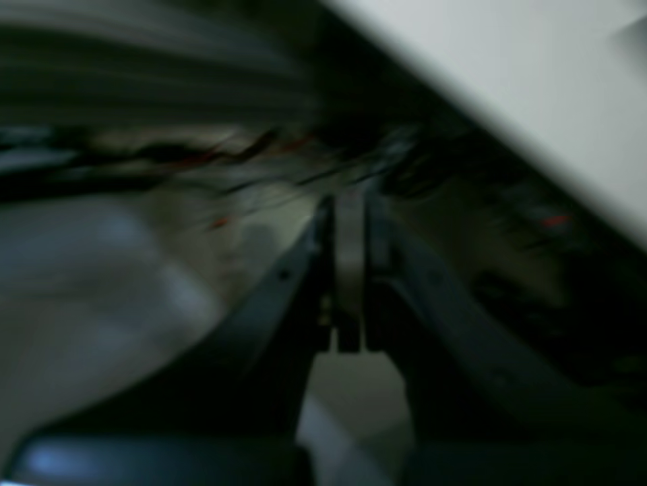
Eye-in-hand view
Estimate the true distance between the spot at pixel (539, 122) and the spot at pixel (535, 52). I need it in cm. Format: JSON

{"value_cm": 3.1}

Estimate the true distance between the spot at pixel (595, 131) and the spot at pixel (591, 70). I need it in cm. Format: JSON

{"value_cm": 2.7}

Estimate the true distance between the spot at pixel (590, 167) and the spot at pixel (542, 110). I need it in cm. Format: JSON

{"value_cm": 3.6}

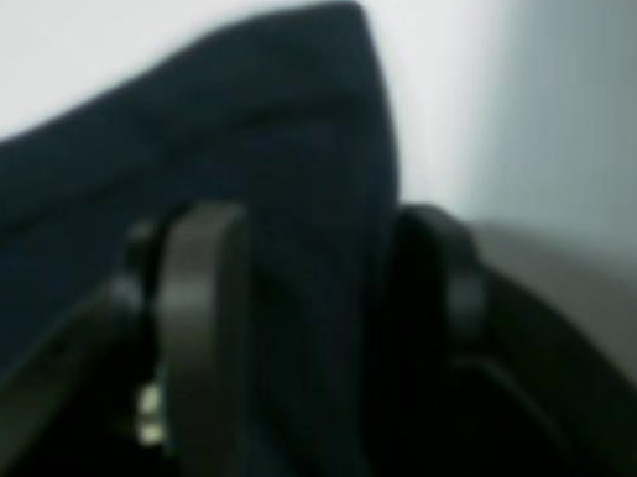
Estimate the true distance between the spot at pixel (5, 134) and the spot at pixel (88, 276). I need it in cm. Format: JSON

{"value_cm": 3.6}

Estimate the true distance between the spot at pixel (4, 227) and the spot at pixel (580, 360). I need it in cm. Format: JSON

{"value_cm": 11.0}

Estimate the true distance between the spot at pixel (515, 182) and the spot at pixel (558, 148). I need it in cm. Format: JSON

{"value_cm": 0.9}

